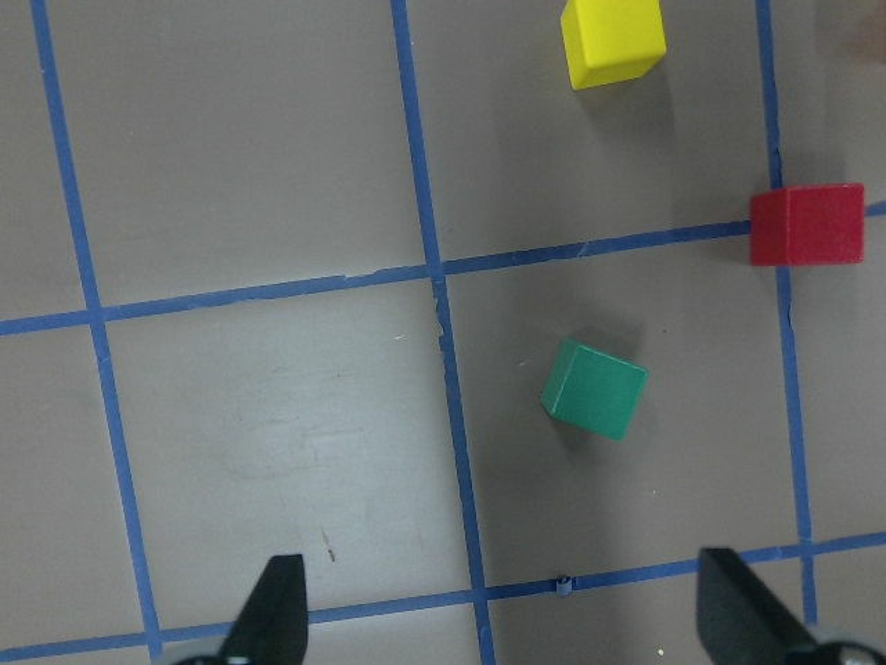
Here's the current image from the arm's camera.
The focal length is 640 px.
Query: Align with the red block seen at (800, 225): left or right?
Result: Going by the photo, right.
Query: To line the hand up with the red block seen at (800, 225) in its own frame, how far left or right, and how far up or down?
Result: Move 20.7 cm to the right and 10.0 cm up.
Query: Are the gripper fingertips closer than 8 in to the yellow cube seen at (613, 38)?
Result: nope
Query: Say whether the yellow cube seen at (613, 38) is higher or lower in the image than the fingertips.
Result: The yellow cube seen at (613, 38) is higher in the image.
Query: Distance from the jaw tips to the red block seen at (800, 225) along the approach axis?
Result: About 24.6 cm, forward only.
